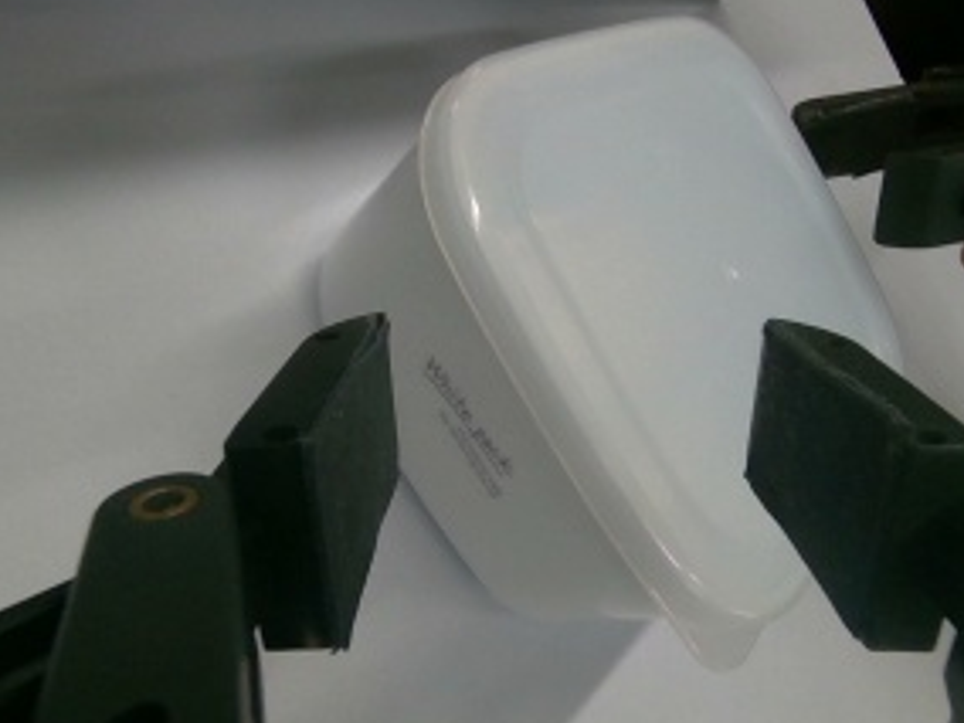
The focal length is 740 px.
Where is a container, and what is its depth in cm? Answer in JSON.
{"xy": [599, 222], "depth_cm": 13.1}
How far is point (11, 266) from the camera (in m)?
0.128
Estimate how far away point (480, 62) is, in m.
0.123
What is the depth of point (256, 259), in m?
0.158
